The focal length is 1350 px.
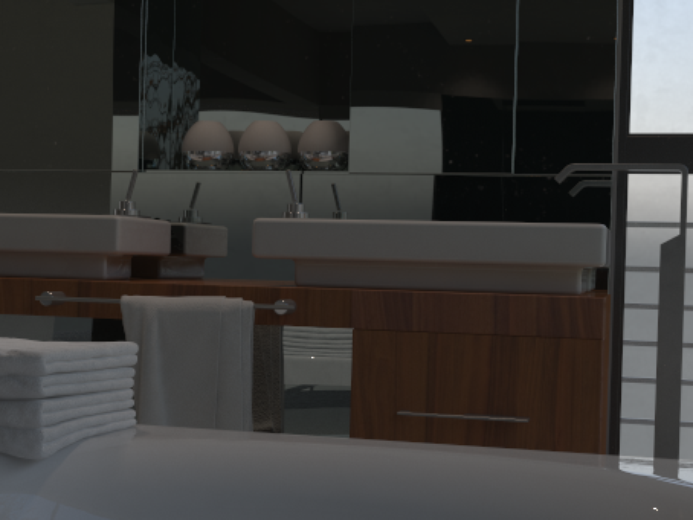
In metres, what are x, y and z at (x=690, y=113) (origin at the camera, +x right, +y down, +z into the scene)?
(1.33, -0.57, 5.39)

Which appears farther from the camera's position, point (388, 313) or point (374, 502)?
point (388, 313)

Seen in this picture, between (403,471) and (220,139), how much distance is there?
1777 mm

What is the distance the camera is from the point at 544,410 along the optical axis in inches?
109

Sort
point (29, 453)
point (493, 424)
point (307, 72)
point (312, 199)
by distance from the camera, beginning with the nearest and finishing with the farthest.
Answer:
point (29, 453) < point (493, 424) < point (312, 199) < point (307, 72)

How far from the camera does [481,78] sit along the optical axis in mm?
3237

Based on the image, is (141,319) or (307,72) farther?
(307,72)

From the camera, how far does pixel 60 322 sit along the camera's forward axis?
9.96 feet

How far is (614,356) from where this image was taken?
3.20 metres

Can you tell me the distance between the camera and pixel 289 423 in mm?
2919

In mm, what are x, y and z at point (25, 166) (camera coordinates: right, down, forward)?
(-840, -244, 3492)

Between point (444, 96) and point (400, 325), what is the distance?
69 centimetres

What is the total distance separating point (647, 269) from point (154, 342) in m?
6.46

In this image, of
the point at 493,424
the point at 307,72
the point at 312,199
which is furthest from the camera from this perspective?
the point at 307,72

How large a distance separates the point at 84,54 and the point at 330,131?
67 cm

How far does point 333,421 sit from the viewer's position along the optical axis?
2899 mm

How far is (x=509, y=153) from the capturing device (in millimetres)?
3222

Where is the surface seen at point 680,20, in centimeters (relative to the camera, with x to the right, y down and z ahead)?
(134, -96, 557)

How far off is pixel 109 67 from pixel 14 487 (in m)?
1.90

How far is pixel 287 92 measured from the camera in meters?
3.58

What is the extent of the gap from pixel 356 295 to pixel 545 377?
16.6 inches

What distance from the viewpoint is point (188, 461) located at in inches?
72.9

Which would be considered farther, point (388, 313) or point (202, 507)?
point (388, 313)
